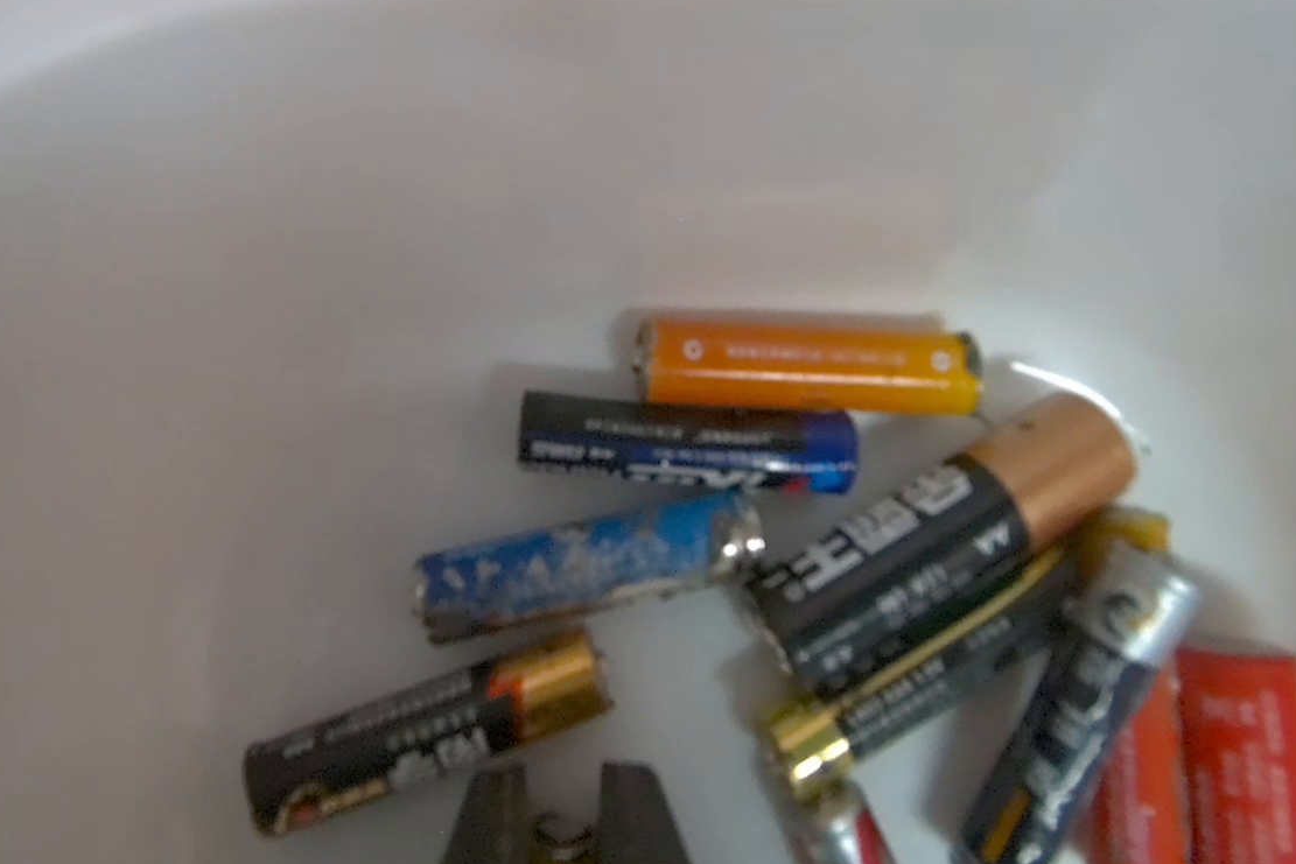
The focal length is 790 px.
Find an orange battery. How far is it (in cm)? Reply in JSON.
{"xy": [705, 362], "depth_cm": 10.1}
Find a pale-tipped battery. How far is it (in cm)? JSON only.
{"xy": [565, 570], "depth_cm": 10.0}
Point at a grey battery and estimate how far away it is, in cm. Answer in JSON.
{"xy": [1133, 615], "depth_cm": 9.4}
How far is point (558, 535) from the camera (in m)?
0.102
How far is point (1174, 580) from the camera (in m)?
0.094
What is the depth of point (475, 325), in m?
0.110
